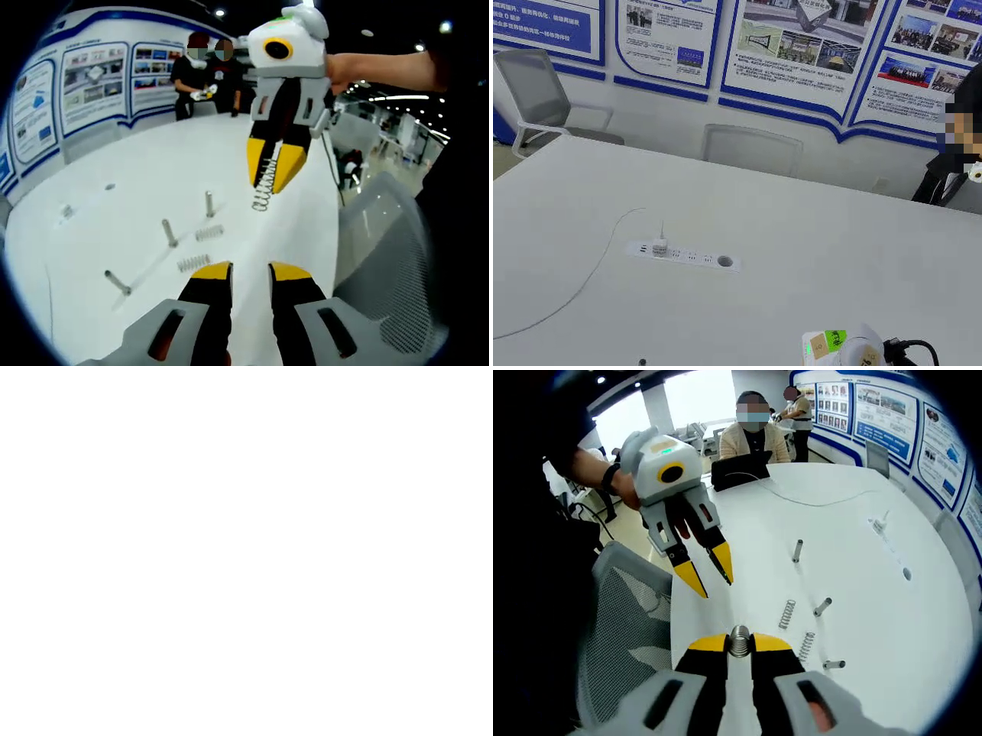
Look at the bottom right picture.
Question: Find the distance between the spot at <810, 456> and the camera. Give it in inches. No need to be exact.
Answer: About 105 in.

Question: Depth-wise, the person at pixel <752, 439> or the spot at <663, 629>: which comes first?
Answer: The spot at <663, 629>.

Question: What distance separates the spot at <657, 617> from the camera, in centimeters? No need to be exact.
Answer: About 29 cm.

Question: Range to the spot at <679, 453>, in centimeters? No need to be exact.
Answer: About 11 cm.

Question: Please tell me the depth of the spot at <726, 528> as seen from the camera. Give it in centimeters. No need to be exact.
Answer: About 42 cm.

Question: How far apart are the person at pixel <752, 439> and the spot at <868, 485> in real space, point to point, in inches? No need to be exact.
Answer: About 28 in.

